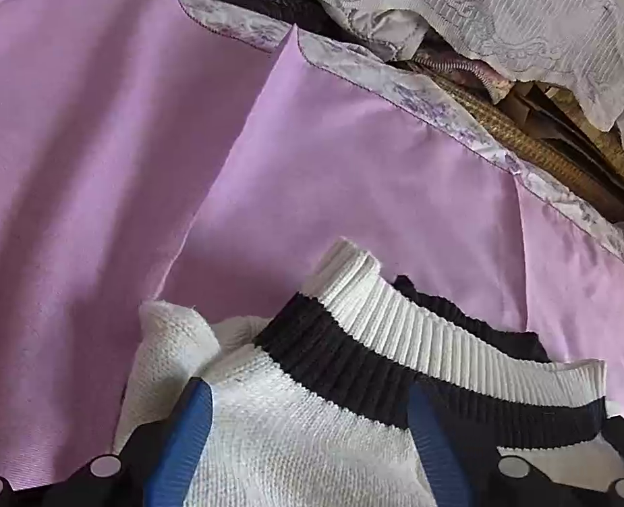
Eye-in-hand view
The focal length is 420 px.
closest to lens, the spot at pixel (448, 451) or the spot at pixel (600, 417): The spot at pixel (448, 451).
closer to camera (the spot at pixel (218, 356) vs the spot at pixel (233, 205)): The spot at pixel (218, 356).
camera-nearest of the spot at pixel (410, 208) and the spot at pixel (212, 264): The spot at pixel (212, 264).
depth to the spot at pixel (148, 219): 16.5 cm.
